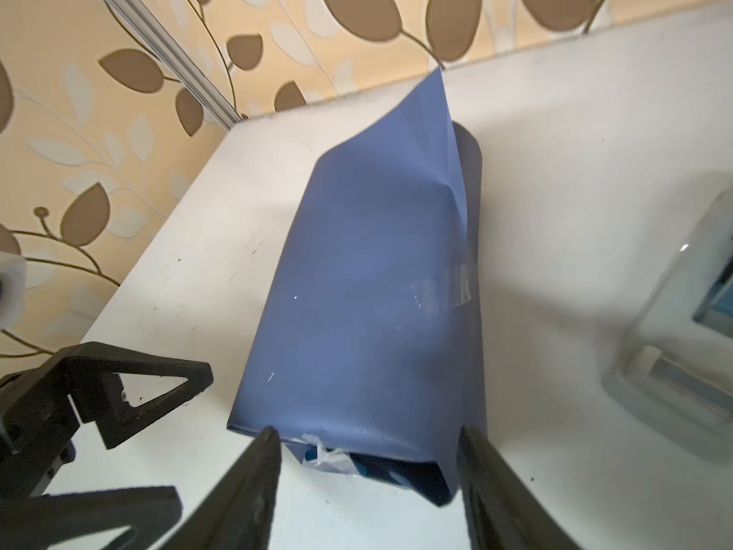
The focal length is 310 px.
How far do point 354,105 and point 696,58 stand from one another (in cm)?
35.9

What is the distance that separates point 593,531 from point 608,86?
30.0cm

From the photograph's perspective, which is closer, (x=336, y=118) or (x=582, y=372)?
(x=582, y=372)

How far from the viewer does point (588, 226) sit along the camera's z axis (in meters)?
0.208

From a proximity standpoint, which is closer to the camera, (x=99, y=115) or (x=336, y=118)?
(x=336, y=118)

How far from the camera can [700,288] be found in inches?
5.29

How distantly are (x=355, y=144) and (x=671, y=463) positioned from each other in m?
0.247

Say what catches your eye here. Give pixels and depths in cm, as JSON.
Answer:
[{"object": "grey-white dispenser", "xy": [719, 310], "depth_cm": 12.8}, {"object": "paper", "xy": [372, 310], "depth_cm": 16.5}]

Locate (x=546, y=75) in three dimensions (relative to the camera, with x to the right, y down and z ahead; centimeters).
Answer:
(17.6, -18.3, 29.3)

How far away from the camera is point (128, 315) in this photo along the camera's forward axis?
0.479 metres

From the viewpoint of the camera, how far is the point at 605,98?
249 mm

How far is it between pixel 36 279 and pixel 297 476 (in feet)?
1.948

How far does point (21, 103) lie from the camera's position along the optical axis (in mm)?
476

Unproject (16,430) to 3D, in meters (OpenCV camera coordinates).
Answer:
(-0.169, 0.070, 0.153)

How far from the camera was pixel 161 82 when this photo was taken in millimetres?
615

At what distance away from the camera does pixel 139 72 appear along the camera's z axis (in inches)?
22.96

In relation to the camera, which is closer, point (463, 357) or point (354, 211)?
point (463, 357)

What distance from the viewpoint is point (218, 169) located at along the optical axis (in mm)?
587
